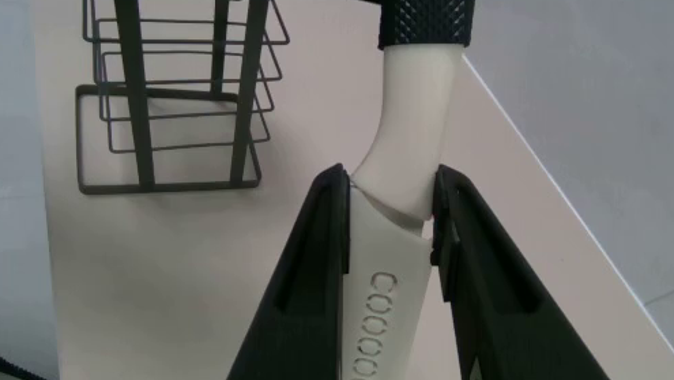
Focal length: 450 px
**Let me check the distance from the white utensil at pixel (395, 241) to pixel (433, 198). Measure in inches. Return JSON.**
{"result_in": 0.6}

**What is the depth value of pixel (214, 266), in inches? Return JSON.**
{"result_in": 13.0}

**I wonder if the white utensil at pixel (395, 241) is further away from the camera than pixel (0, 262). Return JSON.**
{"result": false}

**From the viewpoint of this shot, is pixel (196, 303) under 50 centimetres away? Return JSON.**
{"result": true}

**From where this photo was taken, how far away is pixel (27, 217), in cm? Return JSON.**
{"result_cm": 101.3}

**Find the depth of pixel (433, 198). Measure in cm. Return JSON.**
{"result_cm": 11.3}

